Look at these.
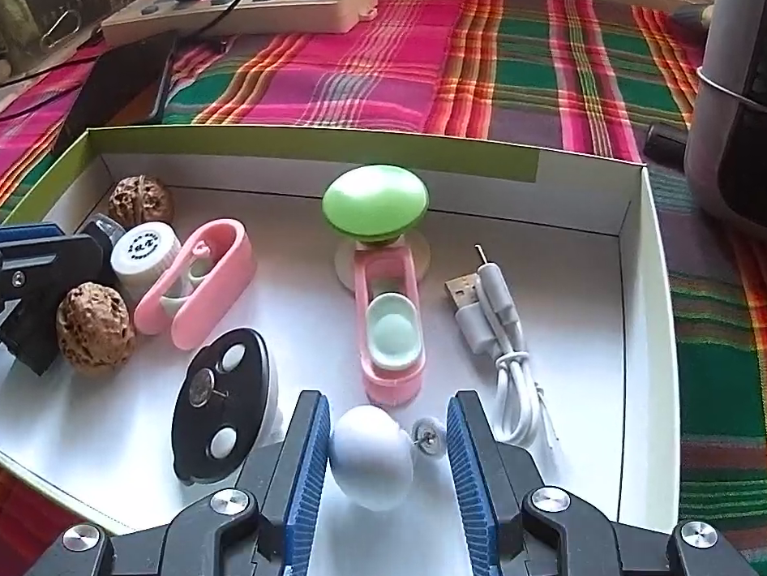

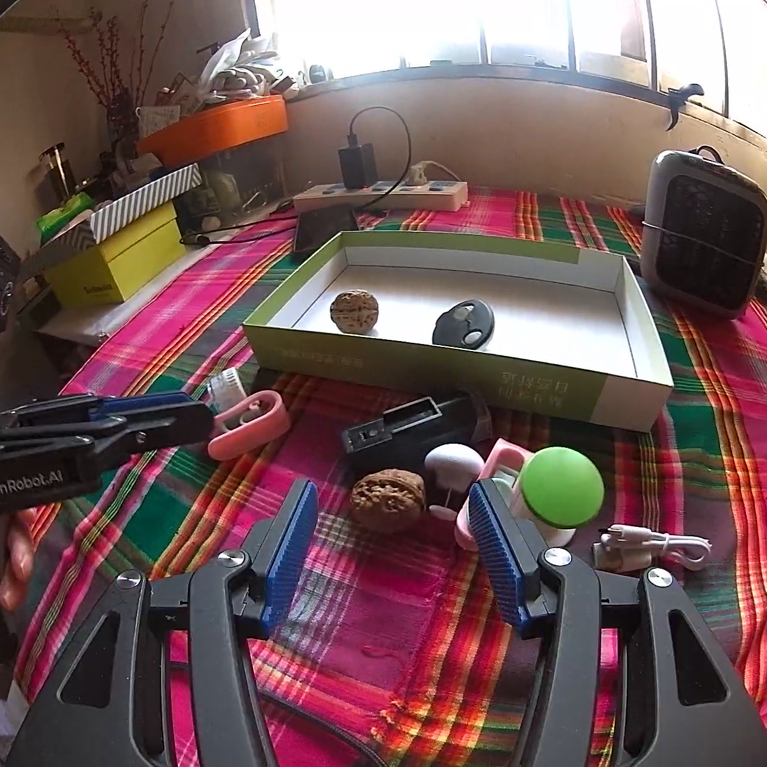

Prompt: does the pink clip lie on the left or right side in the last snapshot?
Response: Left

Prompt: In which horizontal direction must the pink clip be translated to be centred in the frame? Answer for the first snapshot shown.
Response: Right

